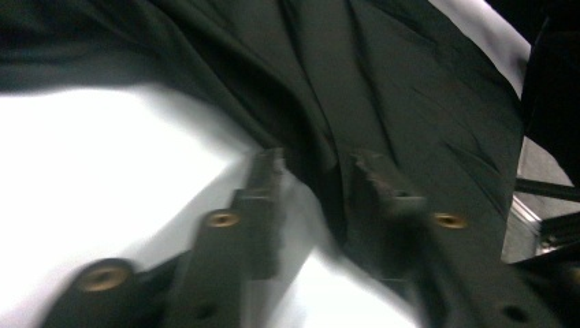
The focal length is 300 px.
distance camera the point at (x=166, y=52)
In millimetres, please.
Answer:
101 mm
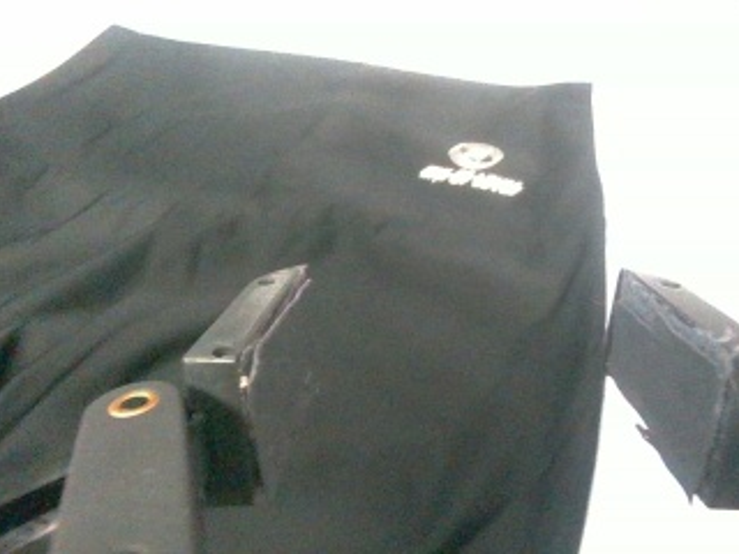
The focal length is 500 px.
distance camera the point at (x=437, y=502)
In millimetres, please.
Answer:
167 mm
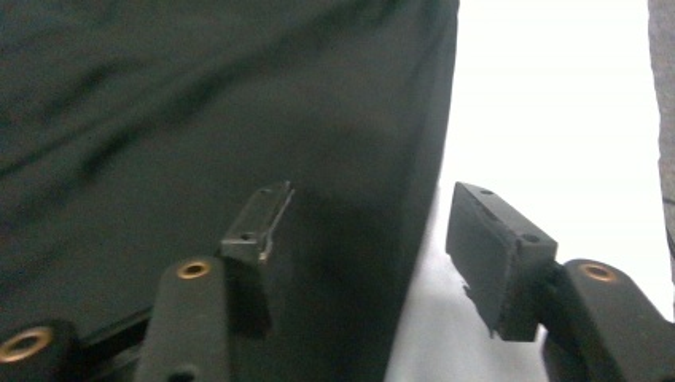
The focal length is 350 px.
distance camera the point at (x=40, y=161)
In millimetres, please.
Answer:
153 mm
